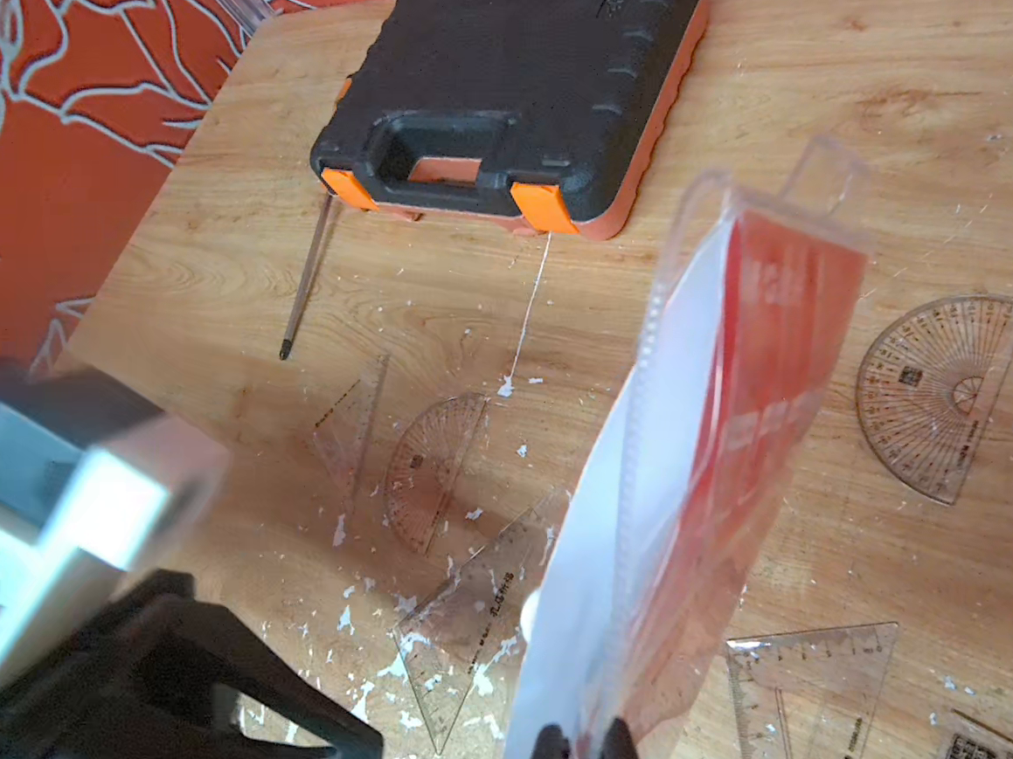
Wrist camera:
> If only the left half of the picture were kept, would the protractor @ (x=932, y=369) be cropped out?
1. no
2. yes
2. yes
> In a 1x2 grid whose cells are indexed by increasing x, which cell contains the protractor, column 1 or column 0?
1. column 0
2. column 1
2. column 1
